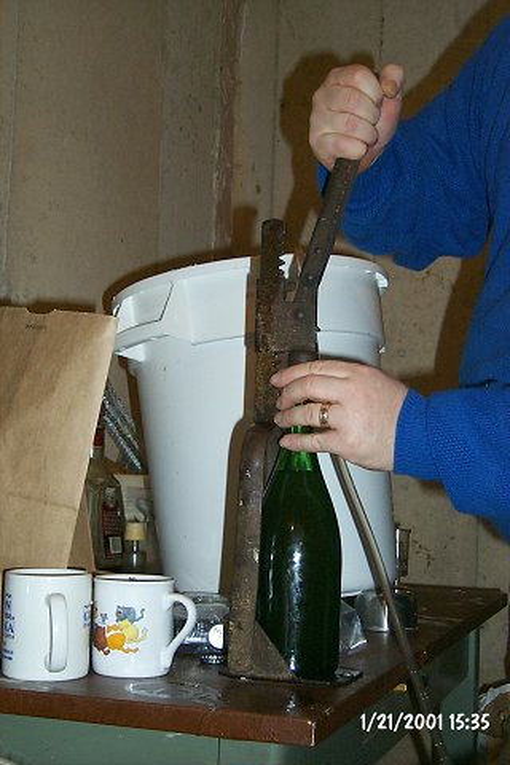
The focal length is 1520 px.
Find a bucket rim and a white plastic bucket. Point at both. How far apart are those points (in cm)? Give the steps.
Bucket rim: at (236, 265), depth ≈ 172.5 cm
White plastic bucket: at (215, 405), depth ≈ 175.5 cm
Gap in the image plane ≈ 16.1 cm
Depth gap = 175.5 - 172.5 = 3.0 cm
Distance = sqrt(gap in the image plane^2 + depth gap^2) = sqrt(16.1^2 + 3.0^2) = 16.4 cm
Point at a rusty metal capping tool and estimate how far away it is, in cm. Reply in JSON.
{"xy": [260, 437], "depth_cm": 152.6}
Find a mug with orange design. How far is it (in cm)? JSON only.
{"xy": [136, 623], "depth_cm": 151.4}
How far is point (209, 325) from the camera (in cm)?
174.2
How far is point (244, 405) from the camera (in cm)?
175.1
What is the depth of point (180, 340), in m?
1.763
